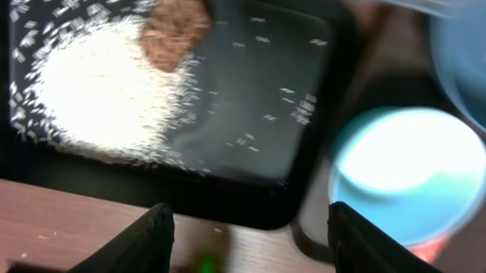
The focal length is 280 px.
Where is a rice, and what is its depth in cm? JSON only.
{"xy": [108, 98], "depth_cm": 23.8}
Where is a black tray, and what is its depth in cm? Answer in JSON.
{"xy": [240, 198], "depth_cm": 26.2}
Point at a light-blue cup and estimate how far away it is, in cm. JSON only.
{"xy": [411, 173], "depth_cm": 26.3}
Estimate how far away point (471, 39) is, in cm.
22.6
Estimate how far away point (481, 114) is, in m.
0.21
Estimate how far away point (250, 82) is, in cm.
23.6
